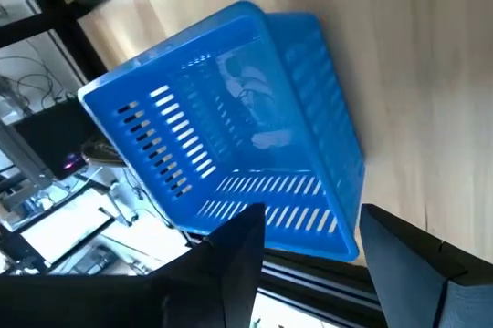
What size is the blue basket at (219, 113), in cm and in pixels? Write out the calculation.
Real size ≈ 11.7 cm
Edges: (182, 31), (305, 254)
Apparent size = √((305 − 182)² + (254 − 31)²) = 255 px
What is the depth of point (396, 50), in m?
0.129
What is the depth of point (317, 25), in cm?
13.5
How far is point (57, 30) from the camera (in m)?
0.229
